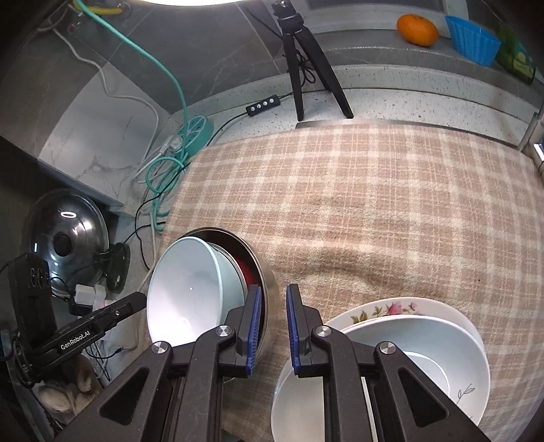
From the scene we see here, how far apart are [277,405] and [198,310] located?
0.107 metres

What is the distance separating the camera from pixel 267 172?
26.8cm

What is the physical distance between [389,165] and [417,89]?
0.222m

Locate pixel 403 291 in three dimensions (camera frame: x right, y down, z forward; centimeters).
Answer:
(11.7, 4.9, 15.7)

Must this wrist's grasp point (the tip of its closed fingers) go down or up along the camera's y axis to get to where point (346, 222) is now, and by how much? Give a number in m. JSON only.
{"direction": "up", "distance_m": 0.051}

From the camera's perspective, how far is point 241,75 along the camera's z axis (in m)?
0.338

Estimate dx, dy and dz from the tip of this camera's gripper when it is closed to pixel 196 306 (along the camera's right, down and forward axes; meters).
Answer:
(-0.070, 0.027, 0.043)

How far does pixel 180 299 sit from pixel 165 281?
0.92 inches

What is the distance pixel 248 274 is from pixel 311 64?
0.328m

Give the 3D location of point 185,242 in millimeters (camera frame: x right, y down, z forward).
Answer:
(-75, 5, 168)

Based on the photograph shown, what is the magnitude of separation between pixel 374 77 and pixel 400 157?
0.198m

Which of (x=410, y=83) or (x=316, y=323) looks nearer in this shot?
(x=316, y=323)

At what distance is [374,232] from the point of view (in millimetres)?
188

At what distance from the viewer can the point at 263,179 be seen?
10.52 inches

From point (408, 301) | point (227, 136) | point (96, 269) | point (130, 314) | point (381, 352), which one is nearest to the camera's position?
point (381, 352)

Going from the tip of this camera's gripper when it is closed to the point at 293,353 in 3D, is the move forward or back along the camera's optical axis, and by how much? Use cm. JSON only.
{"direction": "back", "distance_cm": 5.7}

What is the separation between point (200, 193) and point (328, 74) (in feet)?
0.863

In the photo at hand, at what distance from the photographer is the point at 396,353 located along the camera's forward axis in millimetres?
60

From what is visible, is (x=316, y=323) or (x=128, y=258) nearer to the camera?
(x=316, y=323)

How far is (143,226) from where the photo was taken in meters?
0.419

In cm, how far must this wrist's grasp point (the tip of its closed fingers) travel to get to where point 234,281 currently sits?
3.3

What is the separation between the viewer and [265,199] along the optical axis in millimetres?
255

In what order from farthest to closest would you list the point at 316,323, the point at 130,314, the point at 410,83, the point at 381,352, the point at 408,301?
the point at 410,83 > the point at 130,314 > the point at 408,301 > the point at 316,323 > the point at 381,352

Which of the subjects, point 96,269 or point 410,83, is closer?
point 410,83

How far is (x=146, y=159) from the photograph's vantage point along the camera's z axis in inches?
16.54

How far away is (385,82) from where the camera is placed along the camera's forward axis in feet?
0.836

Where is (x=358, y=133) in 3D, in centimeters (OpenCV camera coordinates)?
(11.0, -13.1, 23.0)
